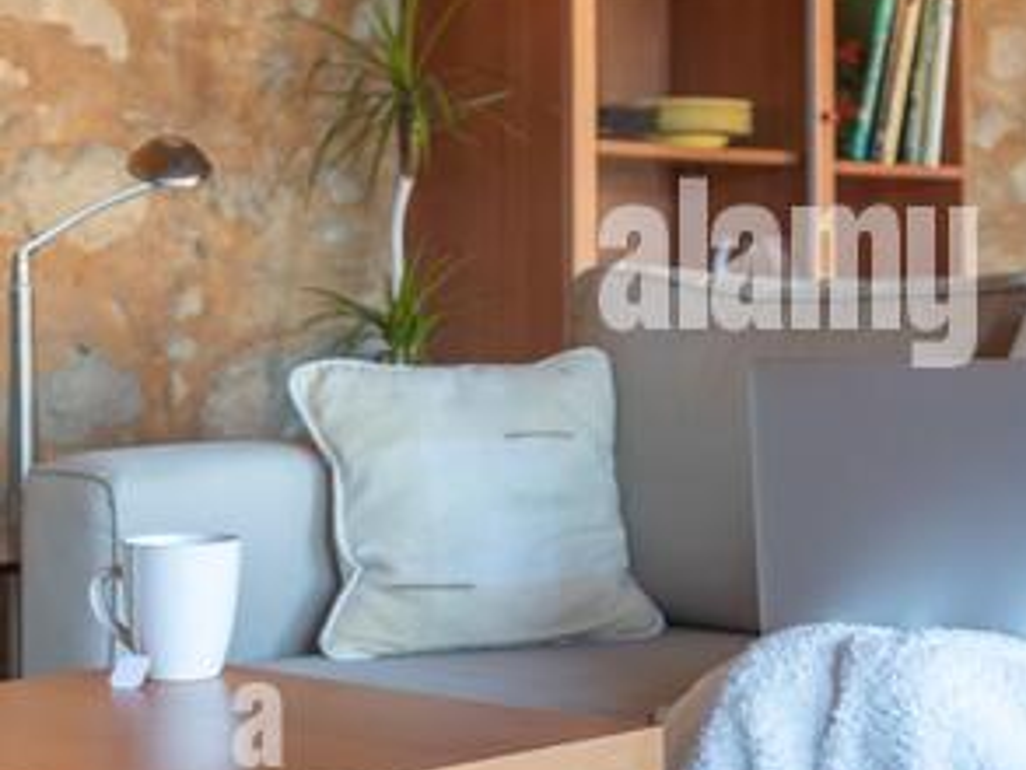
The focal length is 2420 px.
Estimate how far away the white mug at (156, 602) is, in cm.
188.5
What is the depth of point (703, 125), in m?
3.770
